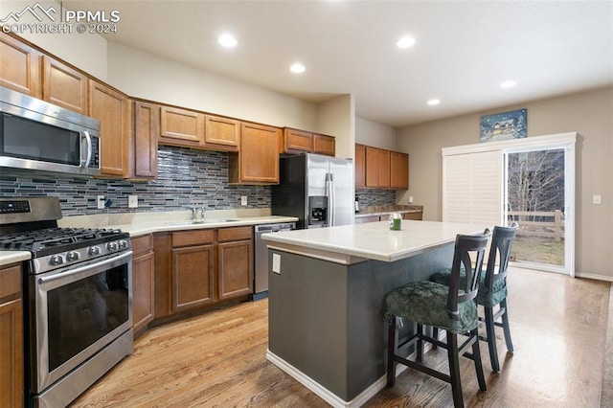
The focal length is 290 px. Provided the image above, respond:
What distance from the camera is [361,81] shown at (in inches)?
157

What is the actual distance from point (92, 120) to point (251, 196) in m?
2.08

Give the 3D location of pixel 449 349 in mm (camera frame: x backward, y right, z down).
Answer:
(-1631, 798, 809)

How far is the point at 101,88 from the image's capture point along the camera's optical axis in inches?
97.0

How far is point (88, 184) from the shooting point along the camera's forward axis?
2725mm

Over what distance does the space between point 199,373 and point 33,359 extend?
0.92m

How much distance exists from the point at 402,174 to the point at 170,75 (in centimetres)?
477

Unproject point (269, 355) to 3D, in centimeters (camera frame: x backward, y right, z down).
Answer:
(-215, -27, 112)

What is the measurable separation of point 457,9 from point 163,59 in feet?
9.81

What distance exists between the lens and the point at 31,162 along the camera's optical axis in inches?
72.5

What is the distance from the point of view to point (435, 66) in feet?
11.4

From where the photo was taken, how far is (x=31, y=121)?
185 cm

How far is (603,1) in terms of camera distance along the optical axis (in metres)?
2.31

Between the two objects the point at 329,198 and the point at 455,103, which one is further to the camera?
the point at 455,103

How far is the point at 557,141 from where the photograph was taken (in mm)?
4418

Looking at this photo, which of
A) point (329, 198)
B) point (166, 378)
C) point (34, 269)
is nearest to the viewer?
point (34, 269)

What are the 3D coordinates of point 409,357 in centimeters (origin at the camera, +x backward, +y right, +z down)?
(-213, 75, 112)

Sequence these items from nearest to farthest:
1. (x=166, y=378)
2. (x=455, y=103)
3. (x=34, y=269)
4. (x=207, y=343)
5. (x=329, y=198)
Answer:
(x=34, y=269)
(x=166, y=378)
(x=207, y=343)
(x=329, y=198)
(x=455, y=103)

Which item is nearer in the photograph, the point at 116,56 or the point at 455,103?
the point at 116,56

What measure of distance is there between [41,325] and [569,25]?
4.53 meters

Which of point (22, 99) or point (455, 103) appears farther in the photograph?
point (455, 103)

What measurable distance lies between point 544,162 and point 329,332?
208 inches

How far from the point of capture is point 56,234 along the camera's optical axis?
199 centimetres
